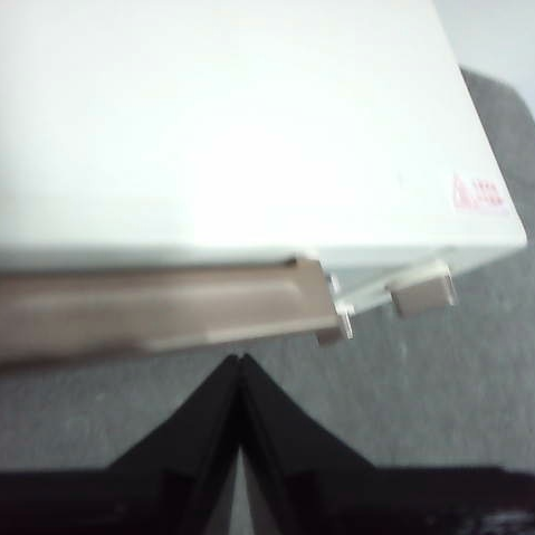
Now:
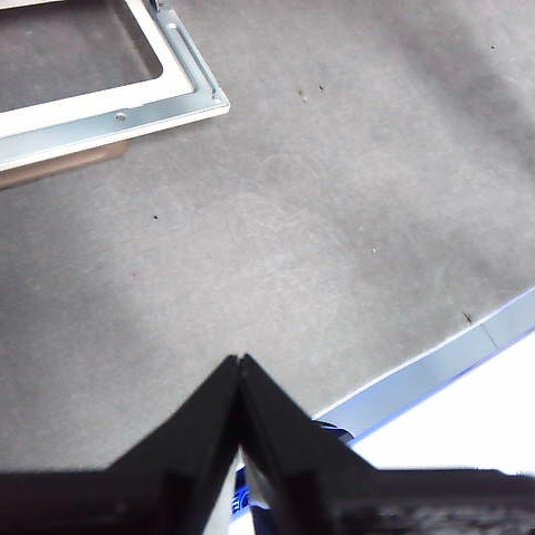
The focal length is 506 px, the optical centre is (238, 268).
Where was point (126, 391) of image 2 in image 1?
out of view
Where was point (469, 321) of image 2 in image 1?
out of view
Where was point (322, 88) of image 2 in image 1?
hidden
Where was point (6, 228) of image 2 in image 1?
out of view
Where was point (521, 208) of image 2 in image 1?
out of view
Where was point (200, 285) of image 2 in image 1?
out of view
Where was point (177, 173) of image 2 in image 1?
out of view
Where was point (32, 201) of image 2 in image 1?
out of view
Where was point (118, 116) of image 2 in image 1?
out of view
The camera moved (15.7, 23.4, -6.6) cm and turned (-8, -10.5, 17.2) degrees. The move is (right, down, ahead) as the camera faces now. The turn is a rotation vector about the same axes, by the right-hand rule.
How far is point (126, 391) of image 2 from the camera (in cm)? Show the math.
In image 1: out of view, so can't triangulate
Depth by eye ≈ 33.0 cm
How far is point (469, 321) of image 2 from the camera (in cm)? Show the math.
In image 1: out of view, so can't triangulate
Depth by eye ≈ 42.8 cm
